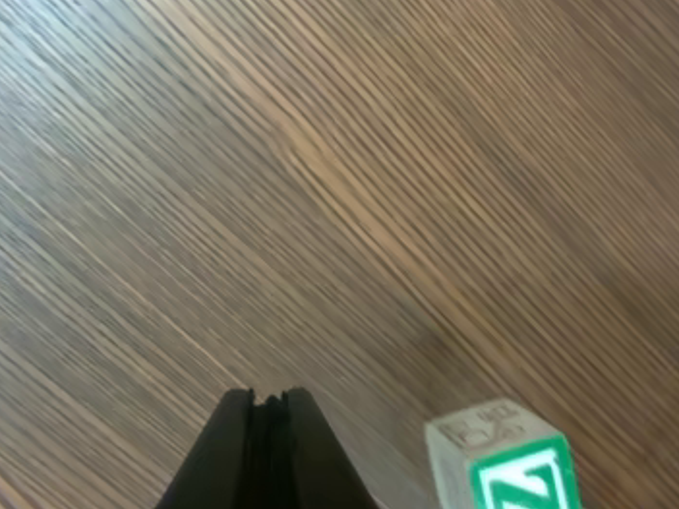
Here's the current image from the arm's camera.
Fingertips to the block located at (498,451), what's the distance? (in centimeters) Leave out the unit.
10.1
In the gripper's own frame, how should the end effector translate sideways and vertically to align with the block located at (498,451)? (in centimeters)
right: 6.1, then down: 6.2
